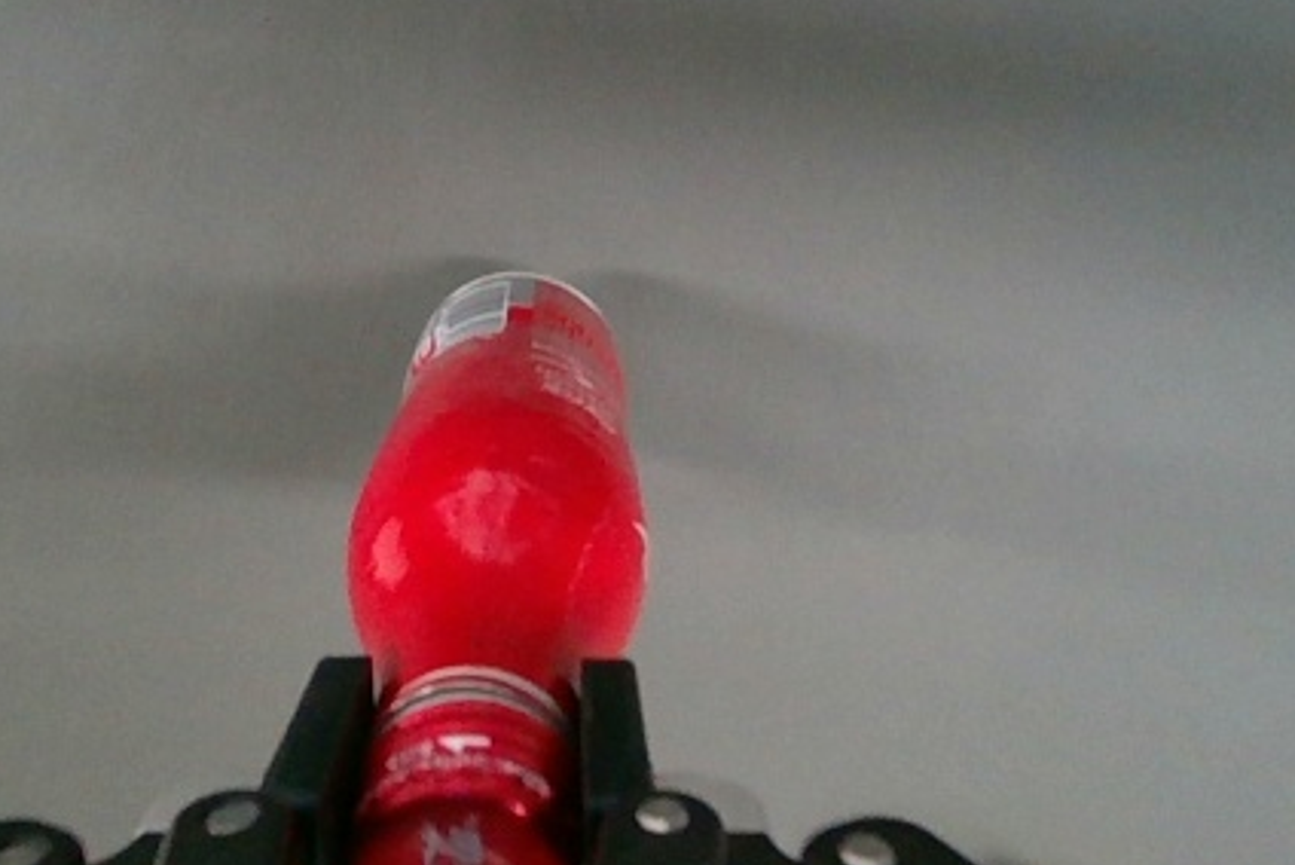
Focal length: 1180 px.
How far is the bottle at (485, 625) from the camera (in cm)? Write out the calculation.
Actual size: about 4.2 cm
Edges: (355, 625), (633, 625)
Size in pixels = 633 - 355 = 278 px
Distance from the camera = focal length * actual size / size in pixels = 1180 * 4.2 / 278 = 17.8 cm
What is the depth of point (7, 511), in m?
0.361
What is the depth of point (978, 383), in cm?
34.2
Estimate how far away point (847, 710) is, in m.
0.372
